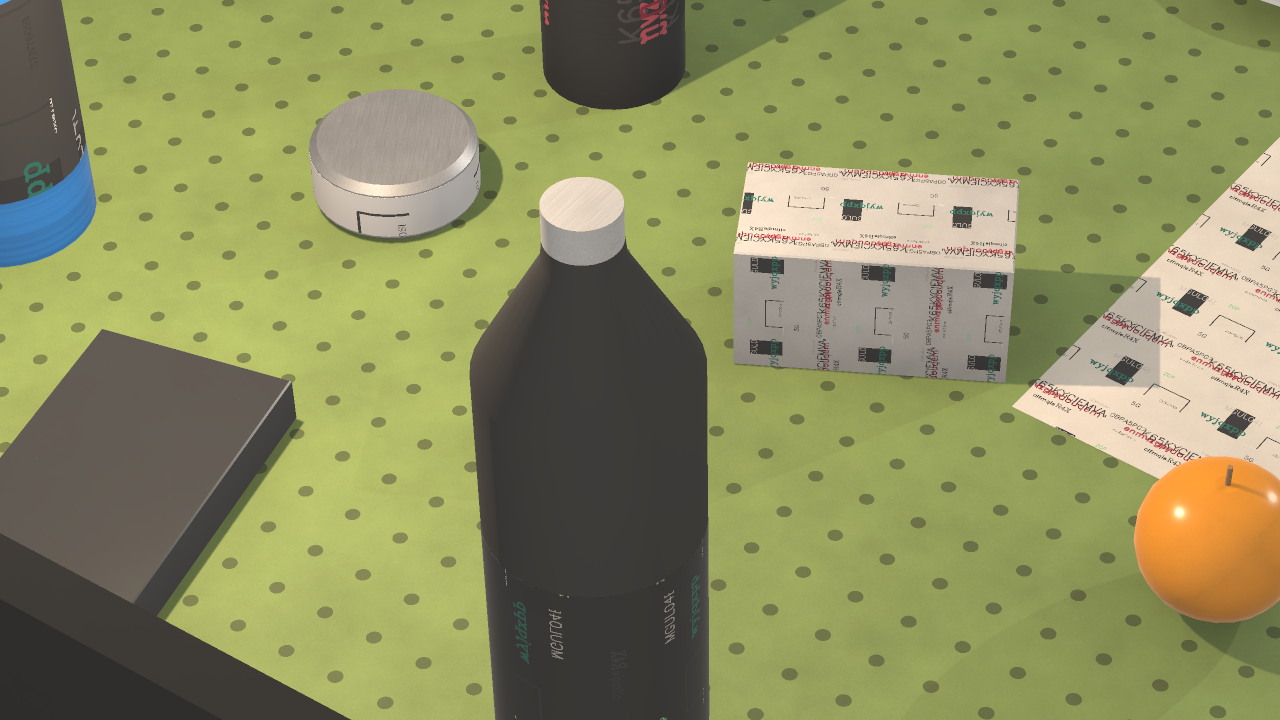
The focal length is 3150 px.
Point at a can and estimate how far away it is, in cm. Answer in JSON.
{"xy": [395, 163], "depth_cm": 156.7}
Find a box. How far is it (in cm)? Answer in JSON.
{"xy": [875, 272], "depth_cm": 145.6}
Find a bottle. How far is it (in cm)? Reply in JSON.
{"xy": [593, 480], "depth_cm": 114.3}
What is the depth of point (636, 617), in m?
1.197
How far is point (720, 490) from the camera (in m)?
1.444
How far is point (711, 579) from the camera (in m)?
1.403
